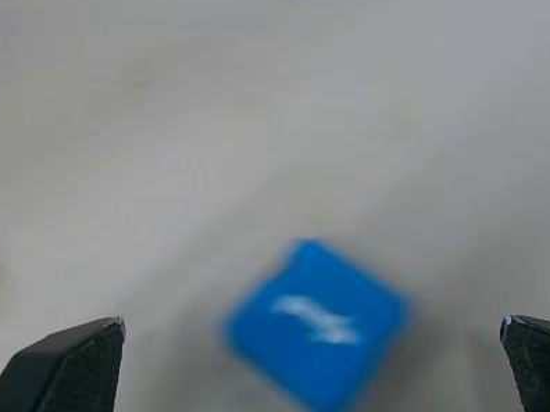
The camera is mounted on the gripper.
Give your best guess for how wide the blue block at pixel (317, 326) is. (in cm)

3.0 cm

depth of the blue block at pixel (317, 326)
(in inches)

4.6 in

